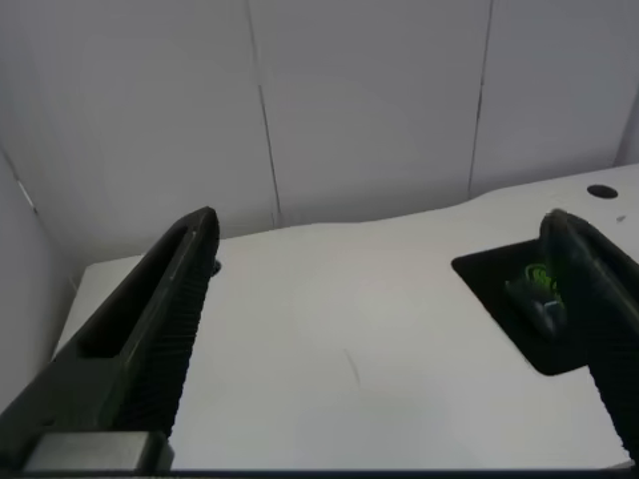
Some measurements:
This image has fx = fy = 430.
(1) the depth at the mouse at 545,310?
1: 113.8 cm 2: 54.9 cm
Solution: 2
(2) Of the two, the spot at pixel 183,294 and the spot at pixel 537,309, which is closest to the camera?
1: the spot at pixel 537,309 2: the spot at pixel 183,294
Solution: 2
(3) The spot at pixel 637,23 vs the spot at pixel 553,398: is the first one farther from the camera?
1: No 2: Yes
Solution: 2
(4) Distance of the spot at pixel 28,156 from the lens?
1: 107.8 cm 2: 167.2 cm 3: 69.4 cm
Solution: 3
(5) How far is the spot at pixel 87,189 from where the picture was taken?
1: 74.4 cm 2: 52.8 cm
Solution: 1
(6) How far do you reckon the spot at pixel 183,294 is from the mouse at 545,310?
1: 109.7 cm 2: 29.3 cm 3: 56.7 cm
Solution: 3
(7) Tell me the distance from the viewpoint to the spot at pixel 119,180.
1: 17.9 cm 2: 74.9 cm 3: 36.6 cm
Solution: 2
